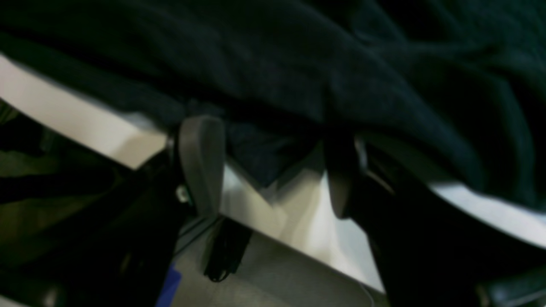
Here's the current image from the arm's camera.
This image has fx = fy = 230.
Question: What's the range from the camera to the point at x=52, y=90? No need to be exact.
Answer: ~14cm.

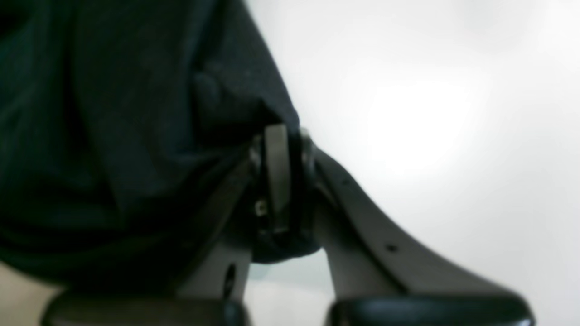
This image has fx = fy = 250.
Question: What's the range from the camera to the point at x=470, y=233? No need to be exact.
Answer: ~18cm.

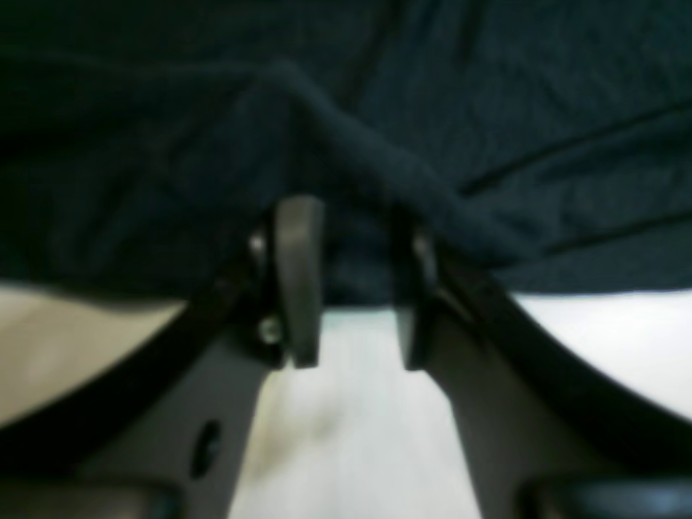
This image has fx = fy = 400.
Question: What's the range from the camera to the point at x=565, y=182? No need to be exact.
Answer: ~14cm.

